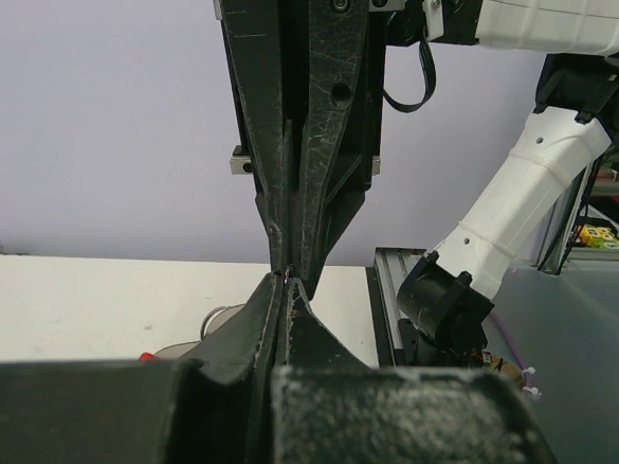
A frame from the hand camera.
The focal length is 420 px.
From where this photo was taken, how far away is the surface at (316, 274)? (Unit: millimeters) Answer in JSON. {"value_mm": 159}
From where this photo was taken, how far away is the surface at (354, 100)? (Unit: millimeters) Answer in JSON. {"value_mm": 174}
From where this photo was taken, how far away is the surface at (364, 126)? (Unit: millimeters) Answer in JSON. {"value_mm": 185}
